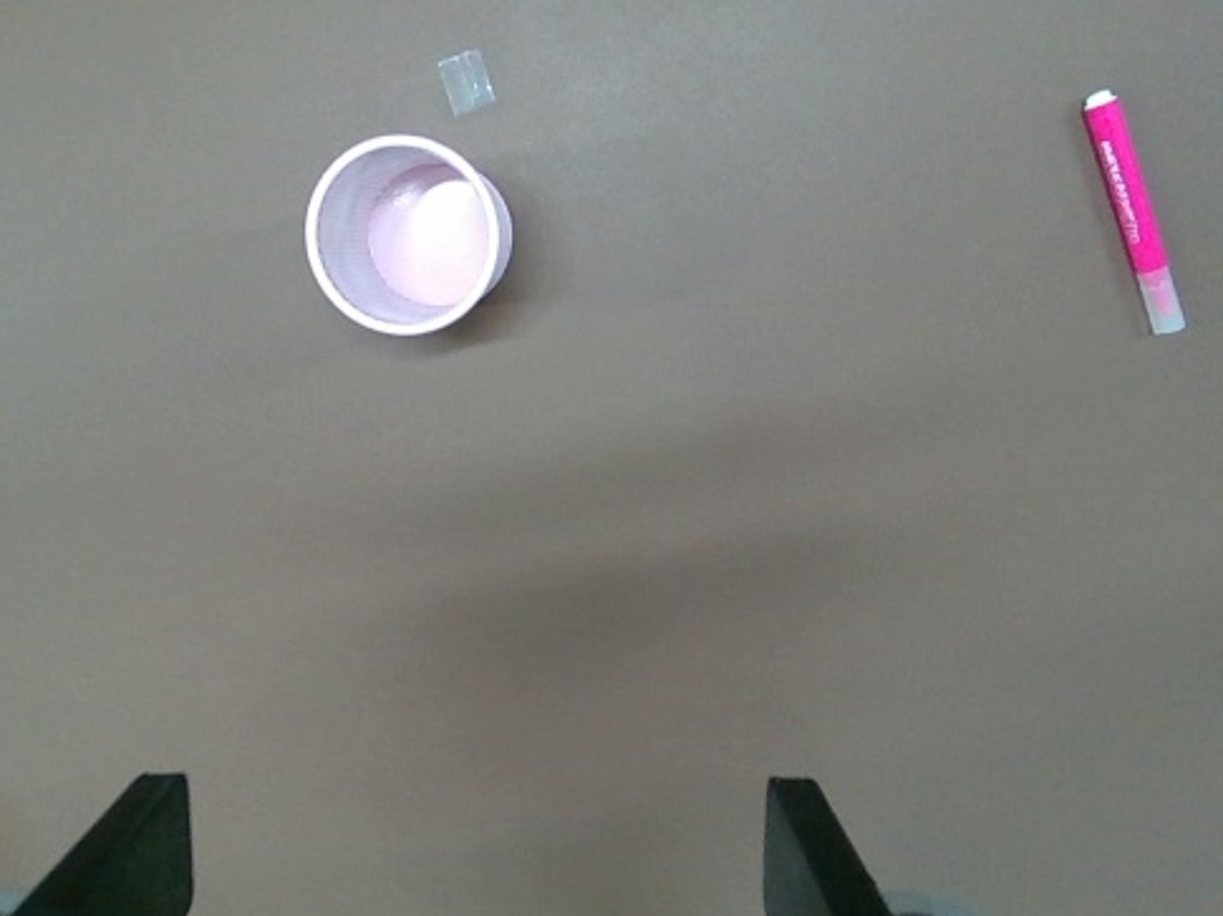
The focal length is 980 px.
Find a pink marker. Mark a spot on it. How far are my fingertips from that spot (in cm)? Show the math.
Where the fingertips would meet: at (481, 799), depth ≈ 16.4 cm
Pink marker: at (1103, 114), depth ≈ 49.9 cm
Forward = object depth − fingertip depth = 49.9 − 16.4 = 33.5 cm
Right of the fingertips ≈ 29.9 cm
Down from the fingertips ≈ -22.4 cm
Total distance = √(forward² + right² + down²) = √(33.5² + 29.9² + (-22.4)²) = 50.2 cm
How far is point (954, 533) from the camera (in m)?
0.554
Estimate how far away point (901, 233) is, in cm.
52.4
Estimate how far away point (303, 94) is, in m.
0.531
